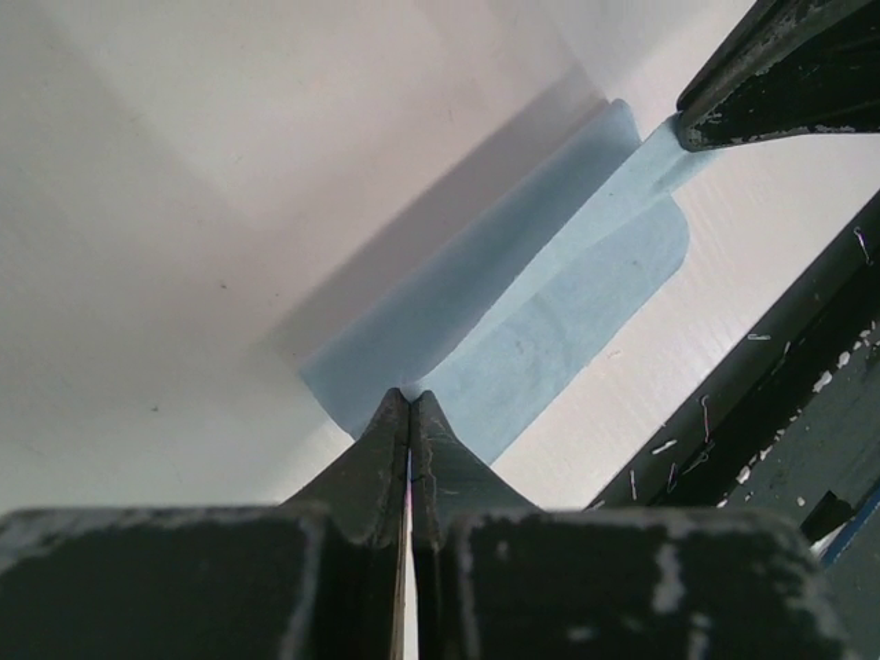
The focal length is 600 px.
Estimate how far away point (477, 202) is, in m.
0.184
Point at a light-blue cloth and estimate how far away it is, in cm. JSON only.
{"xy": [488, 329], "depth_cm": 18.6}
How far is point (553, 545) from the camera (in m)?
0.033
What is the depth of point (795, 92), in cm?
13.4
